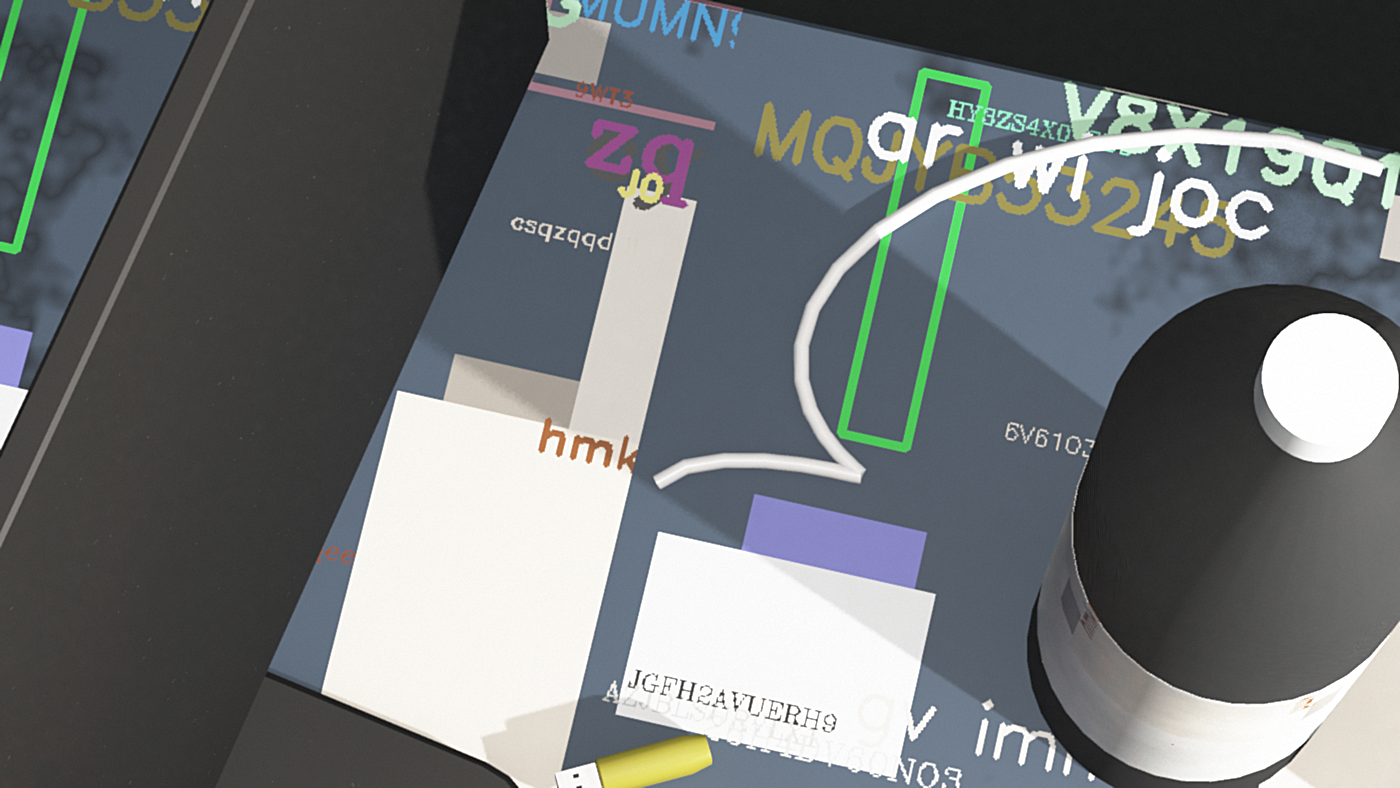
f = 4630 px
real distance the plug seen at (641, 765) to pixel (770, 274):
0.5 feet
the bottle seen at (1226, 543) distance from lens:
3.5 feet
depth at the plug seen at (641, 765):
4.3 feet
pixel (713, 456) depth estimate:
4.4 feet
pixel (391, 215) camera range:
3.8 feet
pixel (861, 105) camera distance:
4.5 feet
